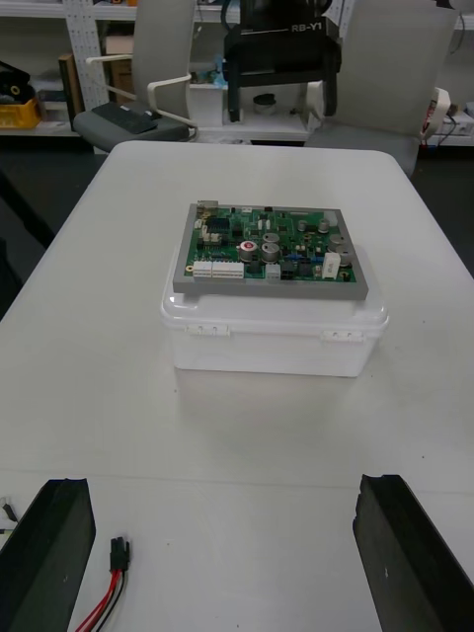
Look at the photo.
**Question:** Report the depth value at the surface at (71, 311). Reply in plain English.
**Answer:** 0.551 metres.

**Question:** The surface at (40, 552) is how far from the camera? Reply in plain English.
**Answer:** Its depth is about 0.084 metres.

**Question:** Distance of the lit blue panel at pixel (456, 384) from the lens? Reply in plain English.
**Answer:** I don't see any lit blue panel in this image.

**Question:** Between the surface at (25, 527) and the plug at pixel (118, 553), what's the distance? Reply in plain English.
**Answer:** It comes to 0.290 metres.

